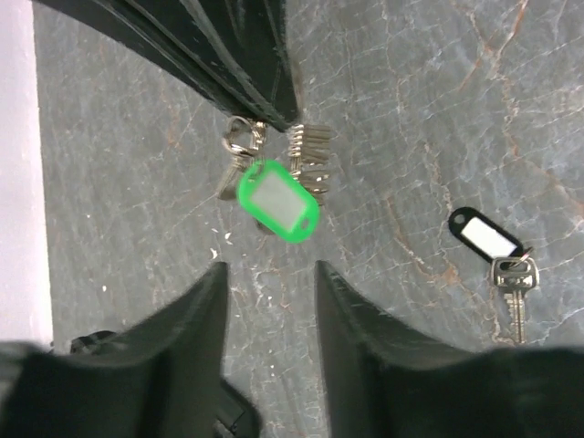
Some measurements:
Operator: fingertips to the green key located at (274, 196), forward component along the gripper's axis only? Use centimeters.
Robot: 1.6 cm
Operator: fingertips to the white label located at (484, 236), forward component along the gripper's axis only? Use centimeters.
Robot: 6.7 cm
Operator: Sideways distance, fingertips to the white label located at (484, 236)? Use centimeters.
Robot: Right by 13.2 cm
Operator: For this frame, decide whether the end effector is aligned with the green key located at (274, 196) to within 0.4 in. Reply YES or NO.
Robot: NO
